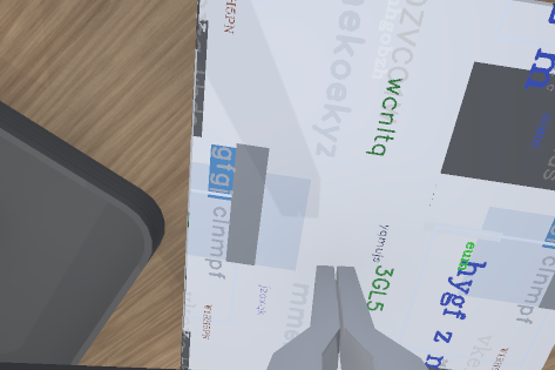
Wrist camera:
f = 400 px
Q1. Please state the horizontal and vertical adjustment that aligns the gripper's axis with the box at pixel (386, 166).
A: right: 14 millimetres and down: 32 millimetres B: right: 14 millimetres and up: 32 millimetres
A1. B

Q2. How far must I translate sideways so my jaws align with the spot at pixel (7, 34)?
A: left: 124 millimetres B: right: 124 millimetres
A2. A

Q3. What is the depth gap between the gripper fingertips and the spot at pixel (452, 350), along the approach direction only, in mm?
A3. 10 millimetres.

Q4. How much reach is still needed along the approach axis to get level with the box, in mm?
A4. 9 millimetres.

